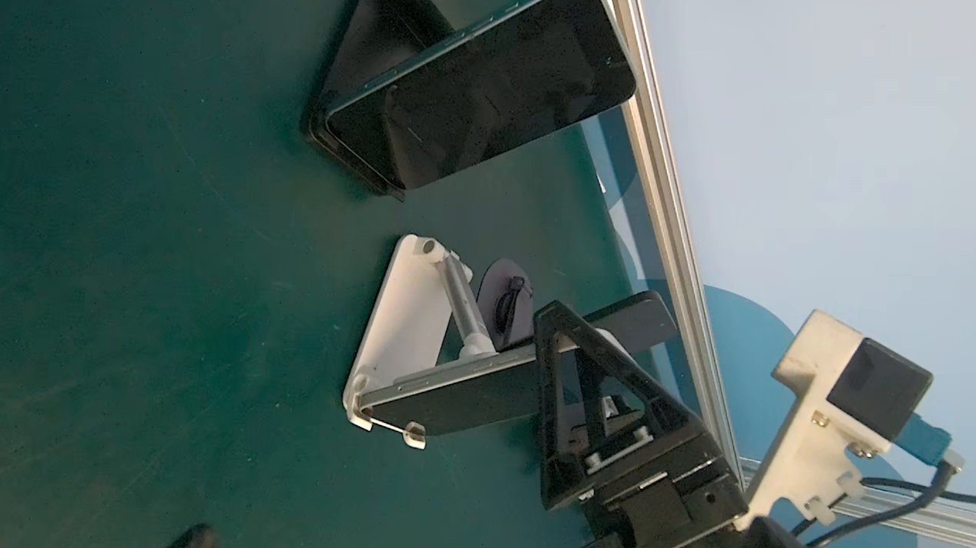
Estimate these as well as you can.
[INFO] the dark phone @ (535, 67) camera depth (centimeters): 22.9
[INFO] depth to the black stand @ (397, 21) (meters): 0.315
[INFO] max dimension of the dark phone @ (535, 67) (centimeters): 14.5
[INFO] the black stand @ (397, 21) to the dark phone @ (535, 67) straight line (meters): 0.126
